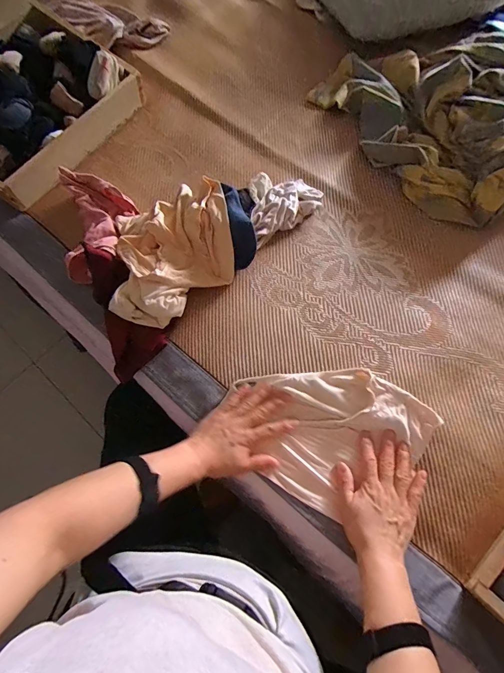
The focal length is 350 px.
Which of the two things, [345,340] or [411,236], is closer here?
[345,340]

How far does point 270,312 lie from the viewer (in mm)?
604

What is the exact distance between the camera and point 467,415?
532 mm

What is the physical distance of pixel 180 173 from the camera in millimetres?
790

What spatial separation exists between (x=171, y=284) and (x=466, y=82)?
26.97 inches

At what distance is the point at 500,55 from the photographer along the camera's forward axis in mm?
678

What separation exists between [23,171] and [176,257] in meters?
0.362

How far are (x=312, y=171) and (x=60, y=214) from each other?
0.533 m

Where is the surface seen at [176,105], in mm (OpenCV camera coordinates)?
(-169, -515, 788)

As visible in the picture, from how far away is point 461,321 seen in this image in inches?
23.27

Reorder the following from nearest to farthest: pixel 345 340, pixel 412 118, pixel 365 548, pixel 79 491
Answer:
pixel 79 491 → pixel 365 548 → pixel 345 340 → pixel 412 118

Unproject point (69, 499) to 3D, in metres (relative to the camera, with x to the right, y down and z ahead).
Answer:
(-0.179, 0.160, 0.346)

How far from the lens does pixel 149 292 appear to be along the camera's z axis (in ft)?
1.864

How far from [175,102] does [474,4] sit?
73.4 cm

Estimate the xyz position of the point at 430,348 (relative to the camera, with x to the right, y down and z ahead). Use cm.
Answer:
(28.7, 2.0, 56.9)

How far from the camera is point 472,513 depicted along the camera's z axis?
1.585 feet

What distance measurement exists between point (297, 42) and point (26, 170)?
0.691 metres

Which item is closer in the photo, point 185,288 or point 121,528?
point 121,528

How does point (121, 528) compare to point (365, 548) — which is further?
point (365, 548)

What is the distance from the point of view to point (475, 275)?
0.628 m

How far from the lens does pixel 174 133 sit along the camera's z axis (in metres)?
0.791

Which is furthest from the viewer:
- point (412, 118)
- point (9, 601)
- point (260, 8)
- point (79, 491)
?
point (260, 8)

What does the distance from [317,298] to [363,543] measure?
0.366m
